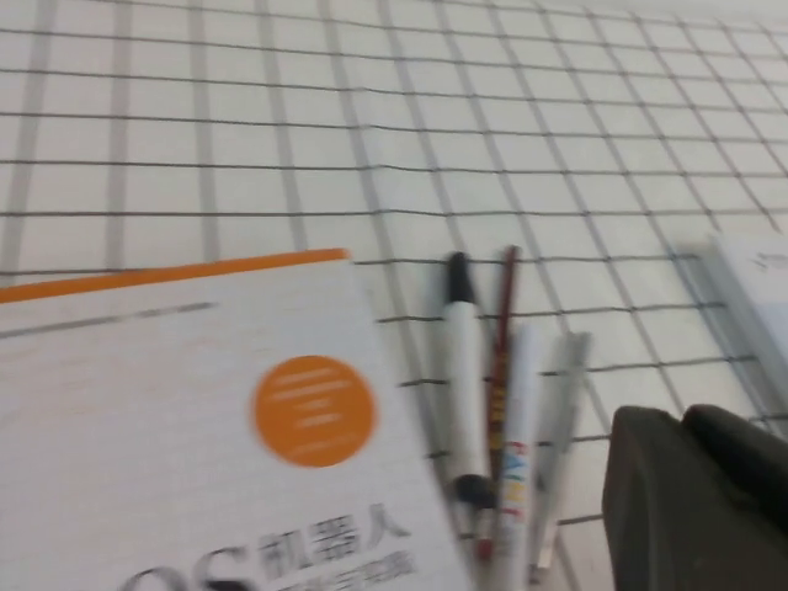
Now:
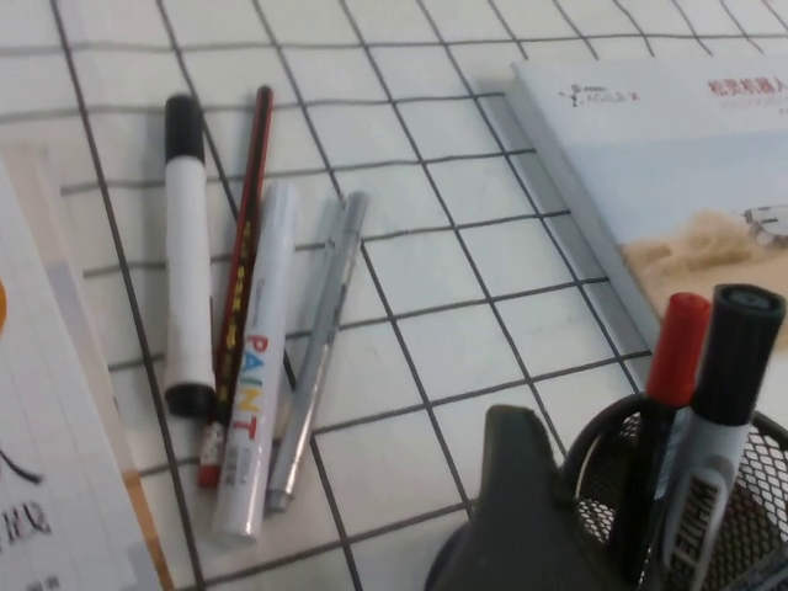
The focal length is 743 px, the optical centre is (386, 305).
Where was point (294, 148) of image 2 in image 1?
[532, 294]
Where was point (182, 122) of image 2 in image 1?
[458, 275]
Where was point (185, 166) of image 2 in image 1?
[462, 309]
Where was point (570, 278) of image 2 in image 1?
[755, 412]
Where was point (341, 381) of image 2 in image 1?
[574, 483]
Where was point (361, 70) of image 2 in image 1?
[582, 233]
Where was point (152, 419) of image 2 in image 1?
[442, 496]
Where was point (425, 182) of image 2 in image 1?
[633, 327]
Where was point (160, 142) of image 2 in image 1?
[439, 287]
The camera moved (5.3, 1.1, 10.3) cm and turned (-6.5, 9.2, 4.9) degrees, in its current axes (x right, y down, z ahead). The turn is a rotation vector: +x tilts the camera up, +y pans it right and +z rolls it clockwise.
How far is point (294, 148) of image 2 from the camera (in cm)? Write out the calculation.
Match in image 1: (532, 294)
Lens distortion: small
Without the rotation = (532, 294) rotated by (6.5, -9.2, -4.9) degrees = (407, 203)
Parallax in x = 407 - 294 = 113 px
Pixels from centre = 407 - 386 = 21 px
Depth = (focal length × move right - pixels from centre × move ahead) / parallax = (743 × 5.3 - 21 × 10.3) / 113 = (3937.9 - 216.3) / 113 = 3721.6 / 113 = 32.9 cm
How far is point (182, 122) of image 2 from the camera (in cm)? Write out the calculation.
Match in image 1: (458, 275)
Lens distortion: small
Without the rotation = (458, 275) rotated by (6.5, -9.2, -4.9) degrees = (332, 189)
Parallax in x = 332 - 182 = 150 px
Pixels from centre = 332 - 386 = -54 px
Depth = (focal length × move right - pixels from centre × move ahead) / parallax = (743 × 5.3 - (-54) × 10.3) / 150 = (3937.9 - (-556.2)) / 150 = 4494.1 / 150 = 30.0 cm
